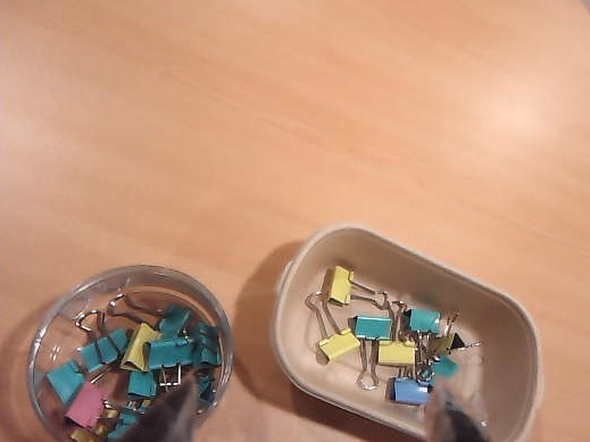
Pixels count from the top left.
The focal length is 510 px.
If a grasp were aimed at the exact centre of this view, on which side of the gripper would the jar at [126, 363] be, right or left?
left

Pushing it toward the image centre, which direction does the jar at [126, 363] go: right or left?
right

